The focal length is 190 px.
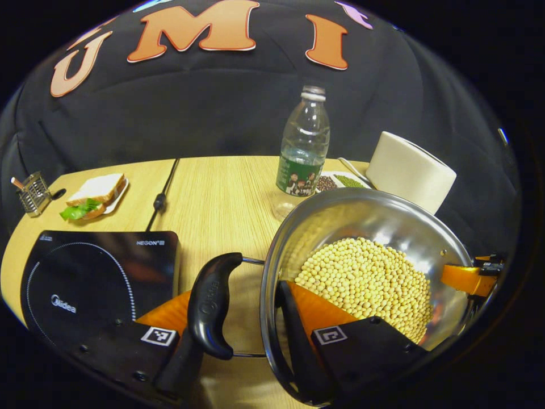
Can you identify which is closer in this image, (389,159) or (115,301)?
(115,301)

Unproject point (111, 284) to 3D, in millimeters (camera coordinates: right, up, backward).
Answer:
(-142, -85, -101)

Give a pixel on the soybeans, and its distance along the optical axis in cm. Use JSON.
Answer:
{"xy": [368, 284], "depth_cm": 17.6}

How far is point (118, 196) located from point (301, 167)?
0.333 m

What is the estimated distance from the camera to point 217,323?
7.5cm

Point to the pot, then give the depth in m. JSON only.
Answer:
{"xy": [368, 227], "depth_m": 0.227}

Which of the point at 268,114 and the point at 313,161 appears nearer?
the point at 313,161

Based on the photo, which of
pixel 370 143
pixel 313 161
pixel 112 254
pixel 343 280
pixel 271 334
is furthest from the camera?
pixel 370 143

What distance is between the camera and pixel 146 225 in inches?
8.88

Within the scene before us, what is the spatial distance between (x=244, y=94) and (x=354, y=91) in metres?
0.311

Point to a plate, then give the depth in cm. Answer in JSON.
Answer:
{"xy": [119, 195], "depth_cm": 26.0}

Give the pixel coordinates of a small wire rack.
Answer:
(32, 193)

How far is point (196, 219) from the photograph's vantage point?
0.843 ft

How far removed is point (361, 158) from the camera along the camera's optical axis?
57.0 centimetres

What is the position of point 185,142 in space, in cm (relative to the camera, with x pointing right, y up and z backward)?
(-24.5, 20.6, -45.3)

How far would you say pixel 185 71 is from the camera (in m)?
0.311

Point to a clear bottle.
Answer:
[304,153]

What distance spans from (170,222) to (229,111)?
369mm

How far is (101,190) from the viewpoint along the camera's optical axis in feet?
0.726

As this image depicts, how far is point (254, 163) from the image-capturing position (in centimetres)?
44.9

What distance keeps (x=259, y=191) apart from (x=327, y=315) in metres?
0.282

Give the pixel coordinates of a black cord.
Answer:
(162, 196)

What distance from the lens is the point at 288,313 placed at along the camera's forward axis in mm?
92
